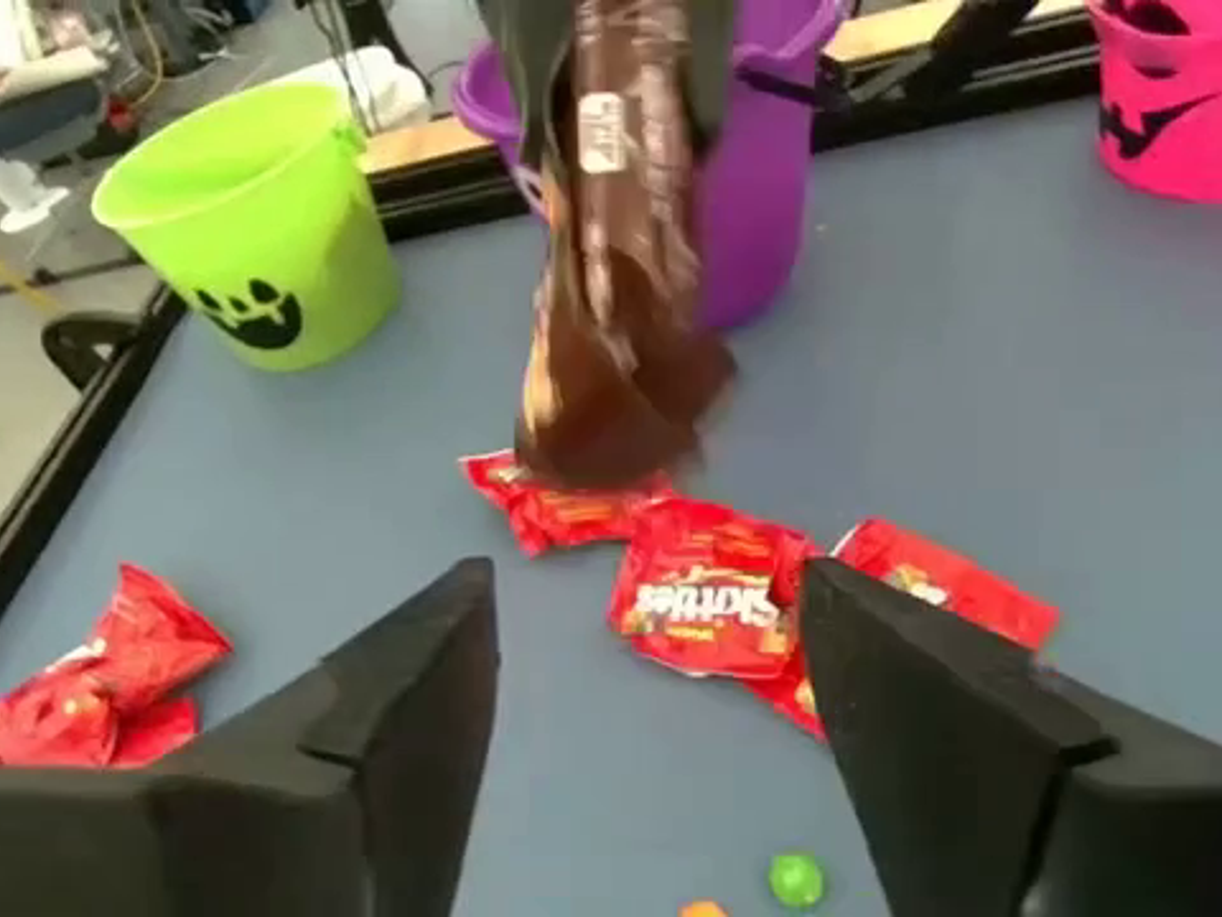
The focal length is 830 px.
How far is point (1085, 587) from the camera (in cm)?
27.4
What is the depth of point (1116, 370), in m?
0.331
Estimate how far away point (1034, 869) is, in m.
0.060
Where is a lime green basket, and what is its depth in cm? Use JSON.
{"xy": [232, 199], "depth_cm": 40.4}
